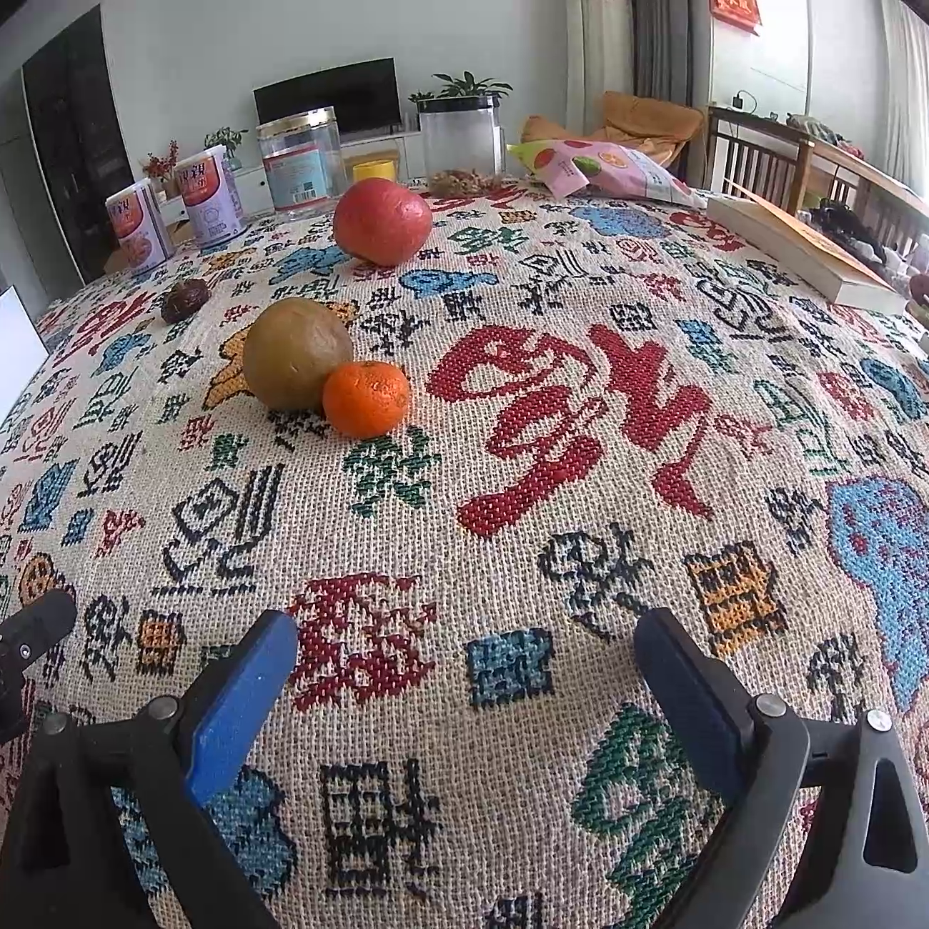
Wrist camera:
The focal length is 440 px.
**Estimate the distance between the camera and the small yellow tub. (Unit: cm) Return JSON.**
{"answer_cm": 37.0}

**Which of the two, the snack bag or the small tangerine, is further from the camera? Return JSON.**
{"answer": "snack bag"}

**Of the brown-green round fruit located at (297, 353) and the red round fruit located at (382, 221), which has the smaller depth? Return JSON.**
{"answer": "brown-green round fruit"}

**What would you say the width of the small tangerine is in cm? Return JSON.**
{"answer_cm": 3.3}

